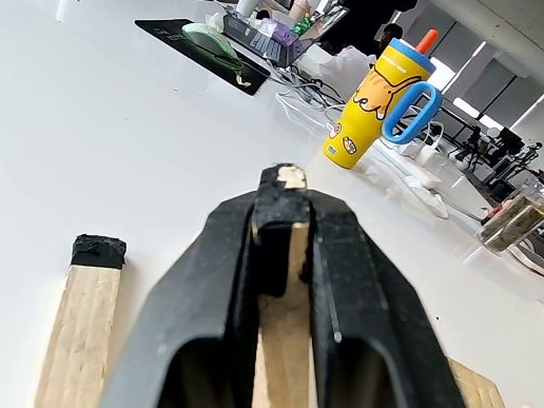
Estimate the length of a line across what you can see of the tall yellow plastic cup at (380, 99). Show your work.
Actual span ≈ 20.3 cm
Opposite edges: (335, 161), (416, 51)
Span in pixels = √((416 - 335)² + (161 - 51)²) = 137 px
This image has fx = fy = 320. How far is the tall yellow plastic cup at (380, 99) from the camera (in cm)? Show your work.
Distance = focal length · actual span / span in pixels = 320 · 20.3 / 137 = 47.4 cm
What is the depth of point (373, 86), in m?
0.495
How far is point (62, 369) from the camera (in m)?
0.129
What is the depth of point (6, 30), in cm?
32.5
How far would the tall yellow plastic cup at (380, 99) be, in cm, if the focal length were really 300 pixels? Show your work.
Distance = focal length · actual span / span in pixels = 300 · 20.3 / 137 = 44.5 cm
